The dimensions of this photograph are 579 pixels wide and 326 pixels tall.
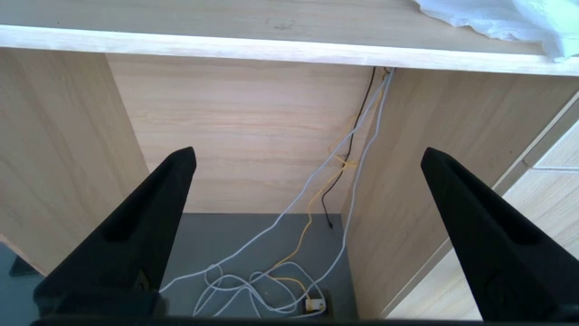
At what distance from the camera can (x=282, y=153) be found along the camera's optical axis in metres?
1.058

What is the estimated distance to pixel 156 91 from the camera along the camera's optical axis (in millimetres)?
864

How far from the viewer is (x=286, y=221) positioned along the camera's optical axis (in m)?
1.277

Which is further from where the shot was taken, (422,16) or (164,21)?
(422,16)

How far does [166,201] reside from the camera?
0.343 ft

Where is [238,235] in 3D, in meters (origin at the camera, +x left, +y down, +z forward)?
(0.209, 0.265, 1.227)

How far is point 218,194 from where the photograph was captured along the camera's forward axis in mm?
1206

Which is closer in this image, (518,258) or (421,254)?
(518,258)

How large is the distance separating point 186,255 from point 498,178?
1.044m

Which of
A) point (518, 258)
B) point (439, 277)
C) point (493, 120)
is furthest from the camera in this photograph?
point (439, 277)

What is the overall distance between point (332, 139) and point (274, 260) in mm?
515

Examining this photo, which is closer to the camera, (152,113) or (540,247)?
(540,247)

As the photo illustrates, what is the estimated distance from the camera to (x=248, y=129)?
3.209ft

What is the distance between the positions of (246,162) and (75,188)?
52.3cm

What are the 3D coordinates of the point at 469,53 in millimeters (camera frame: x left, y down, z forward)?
(-148, -96, 252)

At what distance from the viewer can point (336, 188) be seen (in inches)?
46.69

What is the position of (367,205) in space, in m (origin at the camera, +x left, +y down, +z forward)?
(-0.249, 0.114, 0.990)

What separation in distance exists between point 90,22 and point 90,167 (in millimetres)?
594

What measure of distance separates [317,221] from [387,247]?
46.4cm

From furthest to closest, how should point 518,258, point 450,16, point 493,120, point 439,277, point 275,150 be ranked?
point 275,150 > point 439,277 > point 493,120 > point 450,16 > point 518,258

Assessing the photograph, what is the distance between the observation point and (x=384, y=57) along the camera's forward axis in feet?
0.823

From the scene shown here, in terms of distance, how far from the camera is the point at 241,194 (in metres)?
1.210

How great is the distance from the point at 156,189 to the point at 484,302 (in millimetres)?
108
